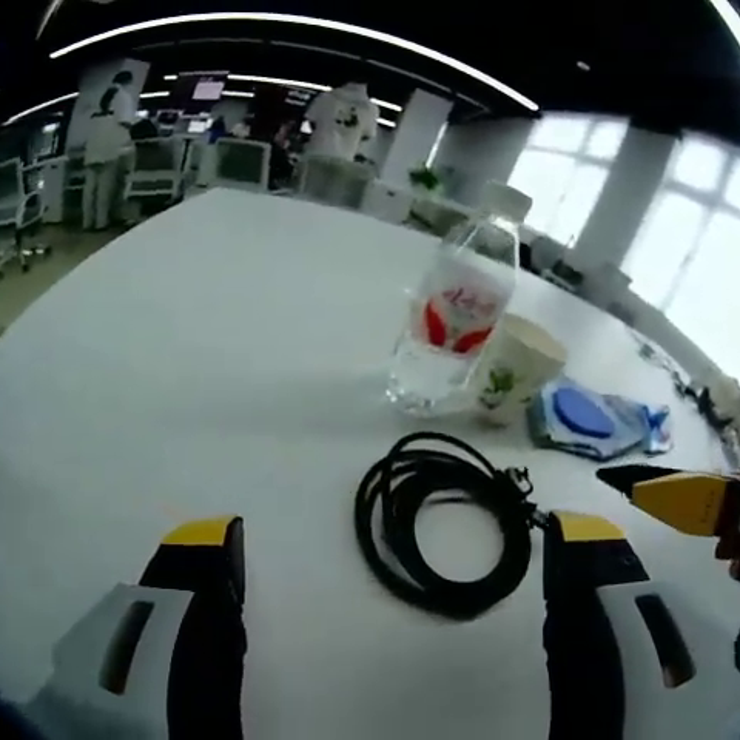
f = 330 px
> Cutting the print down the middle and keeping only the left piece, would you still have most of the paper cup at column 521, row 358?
no
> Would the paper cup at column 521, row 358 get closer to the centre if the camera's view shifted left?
no
